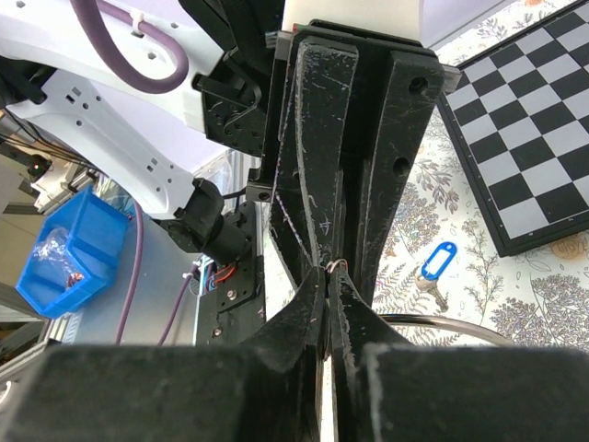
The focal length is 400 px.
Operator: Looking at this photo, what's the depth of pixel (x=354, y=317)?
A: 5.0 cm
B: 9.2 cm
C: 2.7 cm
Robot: B
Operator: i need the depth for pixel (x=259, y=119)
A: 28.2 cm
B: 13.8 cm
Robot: A
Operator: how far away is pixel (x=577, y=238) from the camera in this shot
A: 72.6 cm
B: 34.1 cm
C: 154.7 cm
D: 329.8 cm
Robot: B
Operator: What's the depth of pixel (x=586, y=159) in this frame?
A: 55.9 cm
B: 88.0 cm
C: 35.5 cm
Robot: C
